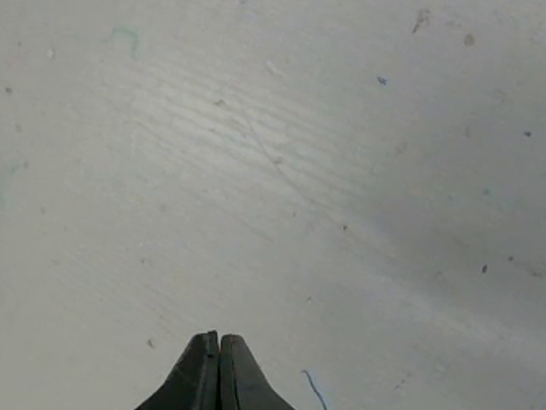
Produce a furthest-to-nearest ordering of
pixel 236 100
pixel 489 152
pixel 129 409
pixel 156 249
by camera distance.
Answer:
pixel 129 409
pixel 156 249
pixel 236 100
pixel 489 152

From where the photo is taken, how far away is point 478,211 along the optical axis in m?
0.202

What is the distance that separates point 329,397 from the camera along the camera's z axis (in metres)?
0.236

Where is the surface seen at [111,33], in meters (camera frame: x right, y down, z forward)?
(-0.060, -0.064, 0.243)

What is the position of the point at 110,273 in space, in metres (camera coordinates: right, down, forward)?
(-0.069, 0.029, 0.267)

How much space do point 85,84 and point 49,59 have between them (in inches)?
0.79

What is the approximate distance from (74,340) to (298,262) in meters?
0.121

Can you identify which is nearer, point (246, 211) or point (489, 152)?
point (489, 152)

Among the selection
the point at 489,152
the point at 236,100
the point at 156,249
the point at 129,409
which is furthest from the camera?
the point at 129,409

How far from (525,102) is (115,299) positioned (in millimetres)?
174

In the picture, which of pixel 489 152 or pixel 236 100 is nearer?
pixel 489 152

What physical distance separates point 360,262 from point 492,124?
60 mm

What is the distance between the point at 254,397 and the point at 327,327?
131 millimetres

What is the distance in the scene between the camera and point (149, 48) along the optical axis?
0.238m

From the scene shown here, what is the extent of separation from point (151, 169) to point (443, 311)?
11.9 cm

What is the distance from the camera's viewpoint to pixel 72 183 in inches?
10.45

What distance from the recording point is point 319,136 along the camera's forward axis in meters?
0.218

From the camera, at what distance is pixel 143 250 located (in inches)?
10.14

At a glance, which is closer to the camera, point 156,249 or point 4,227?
point 156,249

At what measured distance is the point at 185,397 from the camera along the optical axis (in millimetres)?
100

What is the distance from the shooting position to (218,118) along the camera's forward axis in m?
0.232

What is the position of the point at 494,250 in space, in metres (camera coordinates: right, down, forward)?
(0.068, 0.014, 0.202)

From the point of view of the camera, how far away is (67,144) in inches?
10.34
